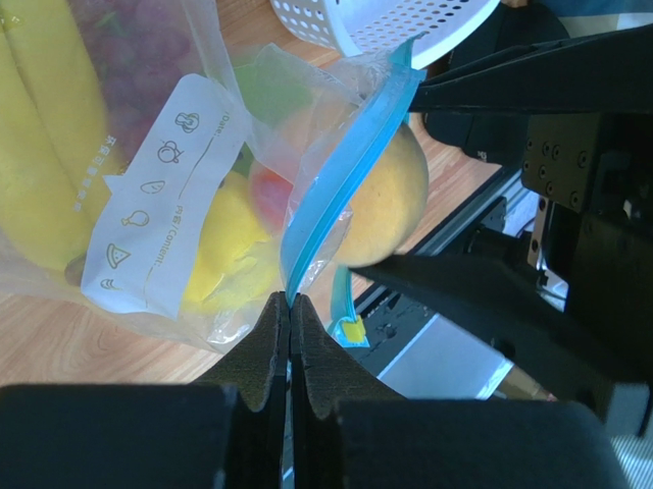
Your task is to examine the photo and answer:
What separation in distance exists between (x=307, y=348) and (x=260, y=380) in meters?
0.02

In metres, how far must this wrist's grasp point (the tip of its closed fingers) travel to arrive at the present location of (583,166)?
0.12

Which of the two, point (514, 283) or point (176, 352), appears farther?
point (176, 352)

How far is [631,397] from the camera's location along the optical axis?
5.39 inches

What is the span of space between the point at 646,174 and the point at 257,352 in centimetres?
14.5

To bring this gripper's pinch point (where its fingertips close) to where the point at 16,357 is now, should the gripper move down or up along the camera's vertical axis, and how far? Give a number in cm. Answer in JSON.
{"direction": "down", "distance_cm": 5.4}

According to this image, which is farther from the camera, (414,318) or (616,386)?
(414,318)

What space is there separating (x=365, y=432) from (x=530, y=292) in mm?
177

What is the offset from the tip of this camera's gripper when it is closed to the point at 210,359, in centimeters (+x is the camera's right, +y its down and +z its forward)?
(-9.4, 8.5, 24.7)

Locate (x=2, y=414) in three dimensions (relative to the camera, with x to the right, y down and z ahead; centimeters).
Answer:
(-2.4, 1.2, 3.0)

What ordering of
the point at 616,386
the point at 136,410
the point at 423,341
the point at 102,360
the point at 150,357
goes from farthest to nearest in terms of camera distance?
the point at 423,341 > the point at 150,357 > the point at 102,360 > the point at 616,386 > the point at 136,410

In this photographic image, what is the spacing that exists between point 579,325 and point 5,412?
17.8 centimetres

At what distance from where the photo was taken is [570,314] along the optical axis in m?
0.17

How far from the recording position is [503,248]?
25.97 inches

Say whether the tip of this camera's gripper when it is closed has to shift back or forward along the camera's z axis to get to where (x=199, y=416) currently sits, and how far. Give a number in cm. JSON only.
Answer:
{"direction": "back", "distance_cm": 11.7}

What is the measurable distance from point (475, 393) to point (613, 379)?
36.67 inches

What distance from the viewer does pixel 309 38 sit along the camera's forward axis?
0.32m

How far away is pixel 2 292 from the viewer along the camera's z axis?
0.25 m

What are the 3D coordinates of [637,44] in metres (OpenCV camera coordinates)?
(0.080, -0.052, 0.120)

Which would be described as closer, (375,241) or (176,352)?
(375,241)

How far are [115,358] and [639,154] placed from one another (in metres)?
0.34

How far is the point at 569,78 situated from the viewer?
0.14 meters

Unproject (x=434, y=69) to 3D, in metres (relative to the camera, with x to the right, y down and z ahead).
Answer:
(0.115, -0.190, 0.489)

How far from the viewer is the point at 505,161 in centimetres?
58.8

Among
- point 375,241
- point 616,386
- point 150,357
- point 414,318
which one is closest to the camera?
point 616,386

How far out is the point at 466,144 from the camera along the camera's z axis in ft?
1.89

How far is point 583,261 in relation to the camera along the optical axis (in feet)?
0.55
